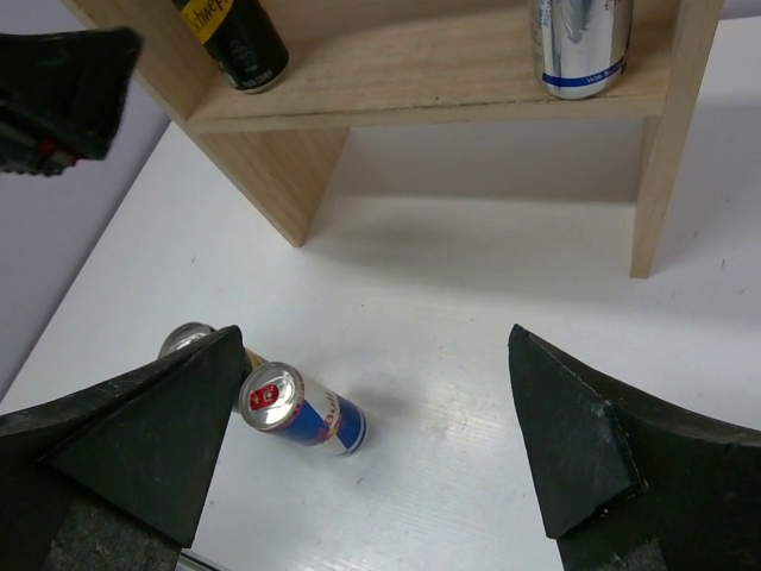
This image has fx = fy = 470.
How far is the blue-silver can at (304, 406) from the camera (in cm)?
36.4
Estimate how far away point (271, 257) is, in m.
0.594
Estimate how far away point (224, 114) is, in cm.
39.2
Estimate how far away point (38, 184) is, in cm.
66.1
